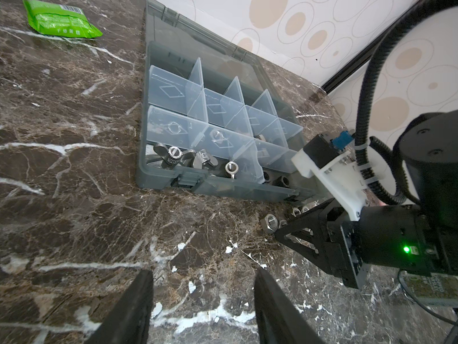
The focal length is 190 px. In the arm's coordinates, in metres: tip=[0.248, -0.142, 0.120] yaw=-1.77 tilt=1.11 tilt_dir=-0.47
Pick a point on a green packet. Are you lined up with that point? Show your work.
Green packet: at (53, 19)
Where the gripper would land if lowered vertically: (143, 294)
Gap right in the image ~ -0.166 m
Gap up in the image ~ 0.281 m
Image right, in the arm's axes = (cos(yaw), sin(yaw)) = (cos(-1.77), sin(-1.77)) = (-0.198, -0.980)
Image up, in the arm's axes = (-sin(yaw), cos(yaw)) = (0.980, -0.198)
Move = gap right * image right + gap up * image up = -0.166 * (-0.198, -0.980) + 0.281 * (0.980, -0.198) = (0.308, 0.107) m
New position = tip + move = (0.248, -0.142) + (0.308, 0.107) = (0.556, -0.035) m
Length of the move = sqrt(0.308**2 + 0.107**2) = 0.326 m
Lined up (within 0.02 m)? 0.326 >= 0.02, so no
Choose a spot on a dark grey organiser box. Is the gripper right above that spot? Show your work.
Dark grey organiser box: at (179, 42)
Where the gripper would land if lowered vertically: (143, 294)
Gap right in the image ~ 0.003 m
Gap up in the image ~ 0.418 m
Image right, in the arm's axes = (cos(yaw), sin(yaw)) = (cos(-1.77), sin(-1.77)) = (-0.198, -0.980)
Image up, in the arm's axes = (-sin(yaw), cos(yaw)) = (0.980, -0.198)
Move = gap right * image right + gap up * image up = 0.003 * (-0.198, -0.980) + 0.418 * (0.980, -0.198) = (0.409, -0.086) m
New position = tip + move = (0.248, -0.142) + (0.409, -0.086) = (0.657, -0.228) m
Length of the move = sqrt(0.409**2 + (-0.086)**2) = 0.418 m
Lined up (within 0.02 m)? 0.418 >= 0.02, so no
